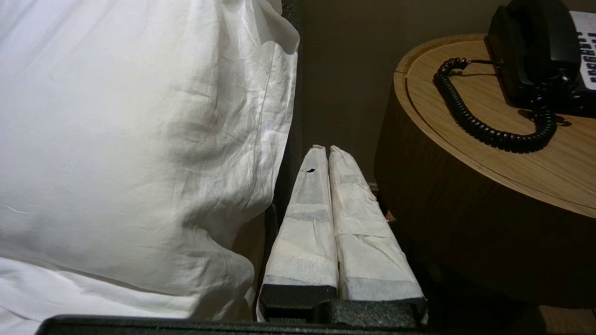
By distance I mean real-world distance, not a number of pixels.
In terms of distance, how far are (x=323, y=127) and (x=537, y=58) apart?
521mm

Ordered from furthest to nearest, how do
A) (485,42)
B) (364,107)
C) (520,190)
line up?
1. (364,107)
2. (485,42)
3. (520,190)

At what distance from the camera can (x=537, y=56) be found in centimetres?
35.5

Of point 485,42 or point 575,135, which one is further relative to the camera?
point 485,42

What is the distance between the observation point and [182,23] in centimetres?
29.2

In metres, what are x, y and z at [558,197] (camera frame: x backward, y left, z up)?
(-0.269, -0.229, -0.022)

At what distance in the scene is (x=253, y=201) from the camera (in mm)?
302

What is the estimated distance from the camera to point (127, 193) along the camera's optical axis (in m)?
0.213

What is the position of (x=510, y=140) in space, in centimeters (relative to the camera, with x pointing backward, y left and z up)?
(-31.2, -21.6, 3.4)

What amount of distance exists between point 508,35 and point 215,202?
448mm

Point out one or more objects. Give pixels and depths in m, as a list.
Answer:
- handset [535, 46]: 0.364 m

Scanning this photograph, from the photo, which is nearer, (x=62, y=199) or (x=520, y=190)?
(x=62, y=199)

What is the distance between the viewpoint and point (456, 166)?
306 millimetres

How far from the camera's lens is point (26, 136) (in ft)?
0.722

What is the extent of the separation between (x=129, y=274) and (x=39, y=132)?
0.125m

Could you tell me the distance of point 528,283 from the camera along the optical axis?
33.7 cm

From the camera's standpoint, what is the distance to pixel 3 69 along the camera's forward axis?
0.252 m

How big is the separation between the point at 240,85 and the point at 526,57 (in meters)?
0.350
